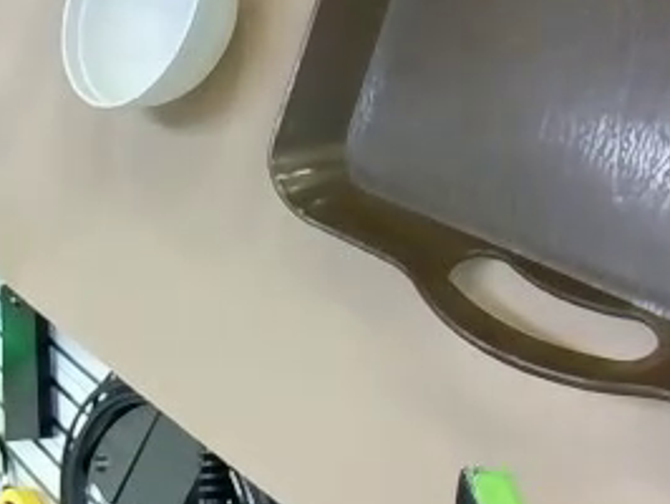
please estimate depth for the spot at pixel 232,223 44.9 centimeters or so.
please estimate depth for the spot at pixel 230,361 44.0 centimeters or so.
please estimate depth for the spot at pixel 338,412 39.4 centimeters or so.
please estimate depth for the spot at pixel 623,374 28.8 centimeters or so.
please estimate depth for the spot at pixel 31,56 59.6 centimeters or so.
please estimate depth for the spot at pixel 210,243 45.9 centimeters or so.
